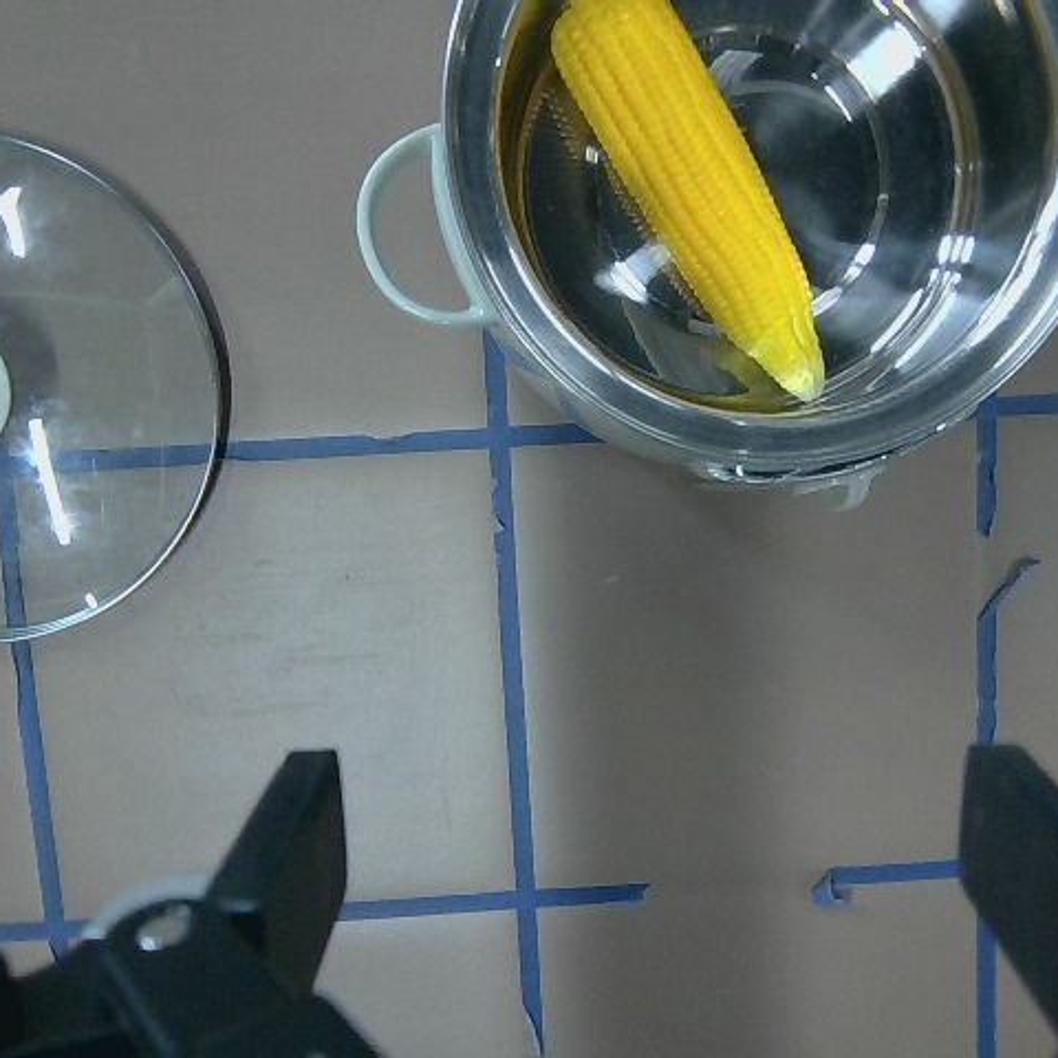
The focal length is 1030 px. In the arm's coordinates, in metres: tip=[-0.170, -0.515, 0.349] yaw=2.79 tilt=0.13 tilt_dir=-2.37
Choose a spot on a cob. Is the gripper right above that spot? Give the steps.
Cob: at (629, 60)
Going straight down, the gripper lands at: (577, 537)
Offset right in the picture ~ 0.019 m
Offset up in the picture ~ 0.195 m
Picture right, in the arm's axes = (cos(yaw), sin(yaw)) = (cos(2.79), sin(2.79)) = (-0.939, 0.344)
Picture up, in the arm's axes = (-sin(yaw), cos(yaw)) = (-0.344, -0.939)
Move = offset right * picture right + offset up * picture up = 0.019 * (-0.939, 0.344) + 0.195 * (-0.344, -0.939) = (-0.085, -0.177) m
Target = tip + move = (-0.170, -0.515) + (-0.085, -0.177) = (-0.255, -0.692) m
Distance to move = sqrt((-0.085)**2 + (-0.177)**2) = 0.196 m
Lined up (within 0.02 m)? 0.196 >= 0.02, so no
